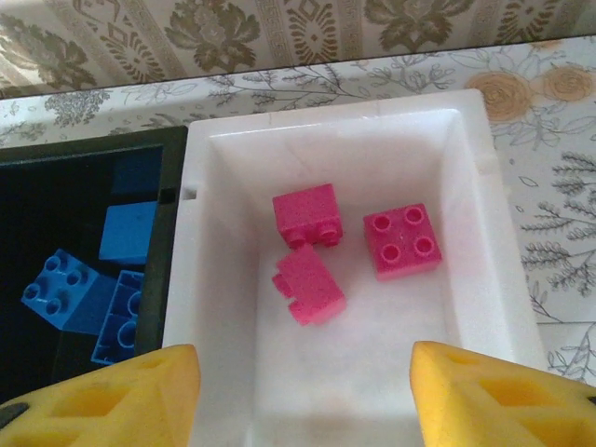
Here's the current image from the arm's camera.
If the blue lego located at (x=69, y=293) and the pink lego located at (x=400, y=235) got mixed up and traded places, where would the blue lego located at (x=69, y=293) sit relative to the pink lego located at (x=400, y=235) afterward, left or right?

Right.

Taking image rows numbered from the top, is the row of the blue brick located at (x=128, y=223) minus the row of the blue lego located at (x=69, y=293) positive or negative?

Negative.

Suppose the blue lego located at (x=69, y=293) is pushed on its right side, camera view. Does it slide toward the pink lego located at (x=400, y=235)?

No.

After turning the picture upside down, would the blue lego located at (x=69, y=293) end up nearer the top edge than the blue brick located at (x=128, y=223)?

Yes.

